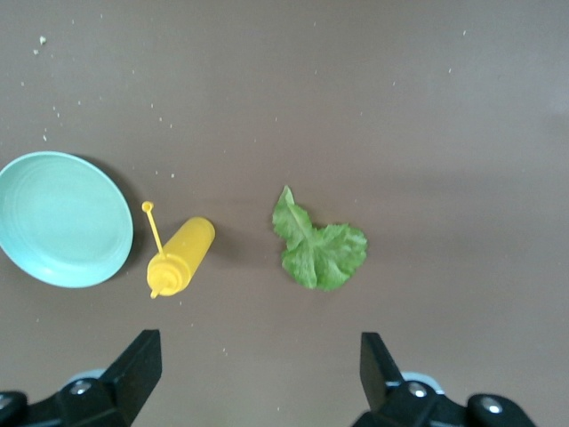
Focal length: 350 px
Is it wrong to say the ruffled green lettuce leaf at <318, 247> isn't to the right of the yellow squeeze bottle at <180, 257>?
Yes

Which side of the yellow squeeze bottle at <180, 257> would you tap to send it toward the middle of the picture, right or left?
Left

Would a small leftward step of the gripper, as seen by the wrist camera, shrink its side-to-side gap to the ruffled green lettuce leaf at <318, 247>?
No

